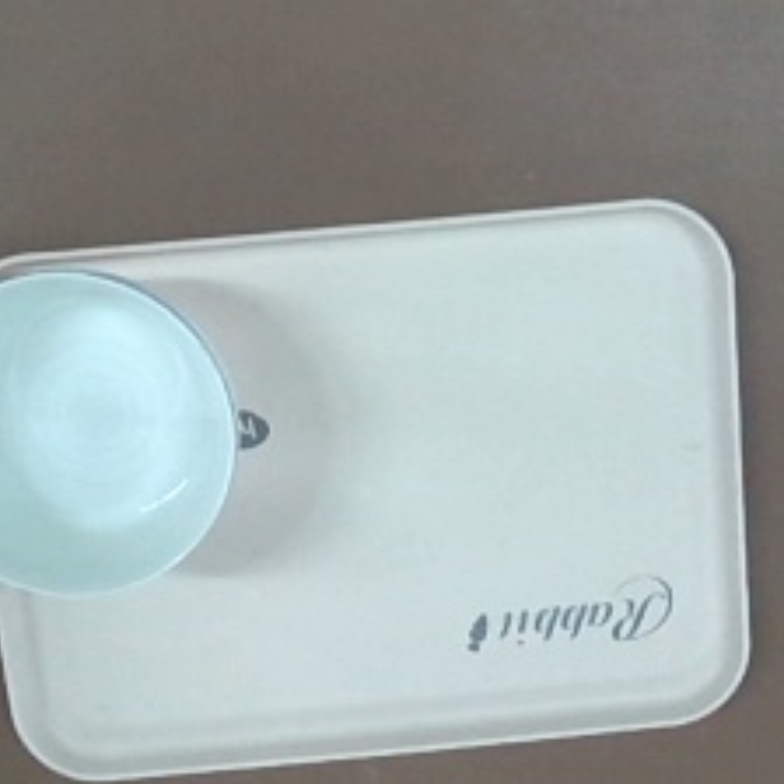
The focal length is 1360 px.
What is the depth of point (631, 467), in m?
0.55
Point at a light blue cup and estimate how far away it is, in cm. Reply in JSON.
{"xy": [71, 414], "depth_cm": 52.6}
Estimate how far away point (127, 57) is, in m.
0.52
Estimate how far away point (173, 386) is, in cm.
52.1
